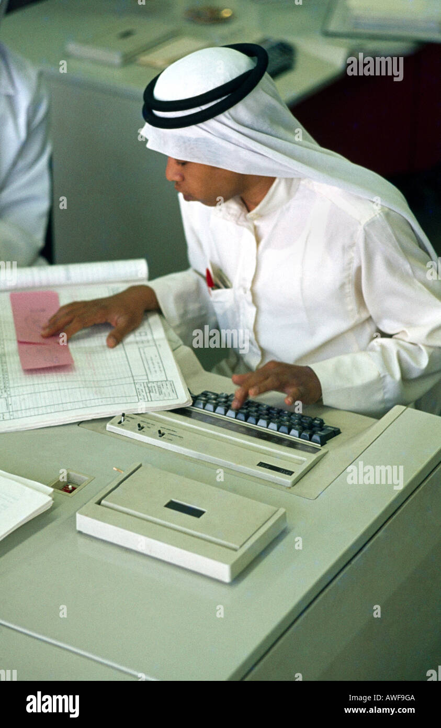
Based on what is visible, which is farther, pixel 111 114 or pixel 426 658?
pixel 111 114

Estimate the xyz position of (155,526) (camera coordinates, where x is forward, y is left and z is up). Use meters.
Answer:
(1.04, 0.08, -0.20)

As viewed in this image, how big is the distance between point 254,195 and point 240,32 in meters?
1.57

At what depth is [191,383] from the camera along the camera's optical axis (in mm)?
1479

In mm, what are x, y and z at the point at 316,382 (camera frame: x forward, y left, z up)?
(1433, -161, -30)

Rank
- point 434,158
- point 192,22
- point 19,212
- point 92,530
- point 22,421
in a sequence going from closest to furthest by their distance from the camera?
1. point 92,530
2. point 22,421
3. point 19,212
4. point 192,22
5. point 434,158

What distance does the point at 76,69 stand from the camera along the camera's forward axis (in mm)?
2627

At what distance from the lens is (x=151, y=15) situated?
308 centimetres

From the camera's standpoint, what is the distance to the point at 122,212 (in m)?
2.72

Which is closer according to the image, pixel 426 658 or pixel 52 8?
pixel 426 658

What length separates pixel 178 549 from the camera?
100cm

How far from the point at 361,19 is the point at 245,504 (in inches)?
97.0

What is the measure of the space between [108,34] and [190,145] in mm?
1549

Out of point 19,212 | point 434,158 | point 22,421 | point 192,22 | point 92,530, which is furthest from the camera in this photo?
point 434,158

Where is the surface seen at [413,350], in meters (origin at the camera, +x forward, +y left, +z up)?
(1.51, -0.34, 0.02)

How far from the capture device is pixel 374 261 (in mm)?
1503

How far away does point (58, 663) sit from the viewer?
35.4 inches

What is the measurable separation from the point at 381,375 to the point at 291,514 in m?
0.45

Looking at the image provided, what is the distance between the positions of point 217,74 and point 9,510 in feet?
2.59

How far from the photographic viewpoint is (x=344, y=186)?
4.88ft

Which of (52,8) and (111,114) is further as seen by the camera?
(52,8)

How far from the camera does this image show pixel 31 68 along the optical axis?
234 centimetres

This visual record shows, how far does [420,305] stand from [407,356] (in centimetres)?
9
